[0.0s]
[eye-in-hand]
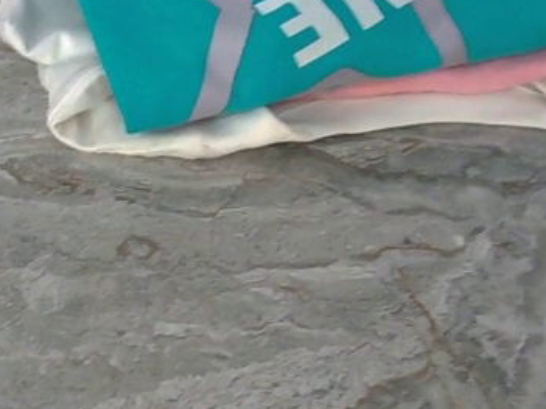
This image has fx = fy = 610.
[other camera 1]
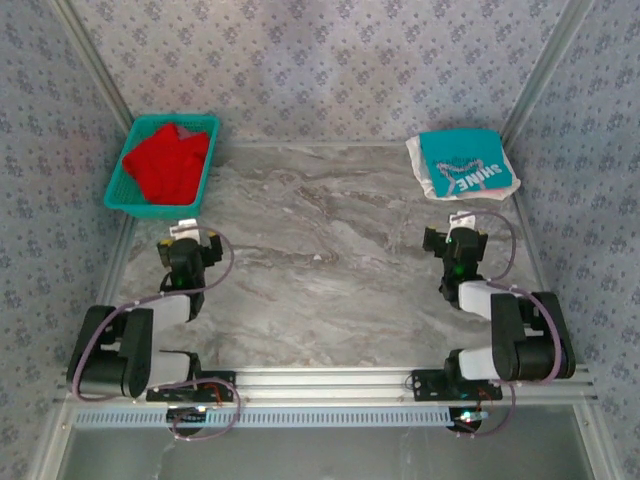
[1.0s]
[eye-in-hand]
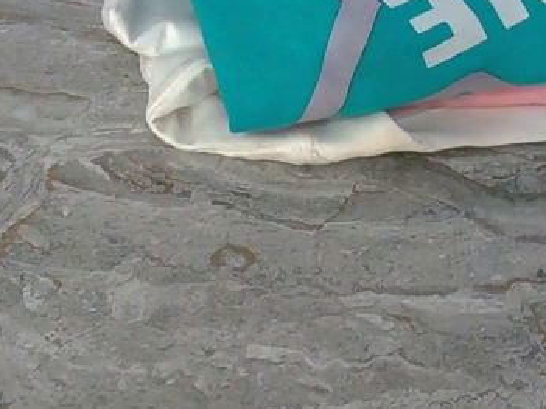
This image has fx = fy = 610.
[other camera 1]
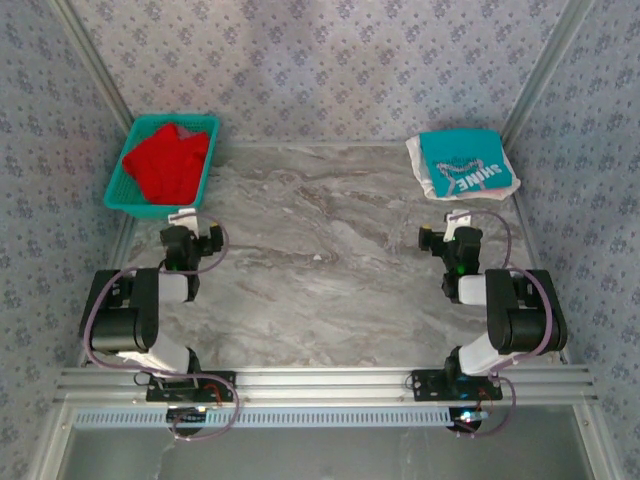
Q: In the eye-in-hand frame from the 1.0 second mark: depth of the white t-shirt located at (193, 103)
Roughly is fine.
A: 23 cm
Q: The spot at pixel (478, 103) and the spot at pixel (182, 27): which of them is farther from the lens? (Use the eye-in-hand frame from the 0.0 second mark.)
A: the spot at pixel (478, 103)
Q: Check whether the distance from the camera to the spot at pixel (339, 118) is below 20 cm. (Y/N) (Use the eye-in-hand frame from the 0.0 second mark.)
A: N
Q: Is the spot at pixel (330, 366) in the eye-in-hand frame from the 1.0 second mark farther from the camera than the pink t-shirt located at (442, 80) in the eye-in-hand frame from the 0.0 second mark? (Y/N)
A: N
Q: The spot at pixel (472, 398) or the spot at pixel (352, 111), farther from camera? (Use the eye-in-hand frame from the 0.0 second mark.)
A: the spot at pixel (352, 111)
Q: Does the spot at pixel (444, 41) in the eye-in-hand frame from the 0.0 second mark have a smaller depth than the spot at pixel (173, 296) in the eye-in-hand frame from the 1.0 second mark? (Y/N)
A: N
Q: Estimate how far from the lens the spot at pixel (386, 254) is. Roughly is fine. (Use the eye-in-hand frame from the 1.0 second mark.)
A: 21 cm
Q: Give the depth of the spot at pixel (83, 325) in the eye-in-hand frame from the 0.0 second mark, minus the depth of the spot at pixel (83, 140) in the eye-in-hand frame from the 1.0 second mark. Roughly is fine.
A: -4 cm
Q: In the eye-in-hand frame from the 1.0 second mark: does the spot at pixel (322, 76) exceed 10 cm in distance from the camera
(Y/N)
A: Y
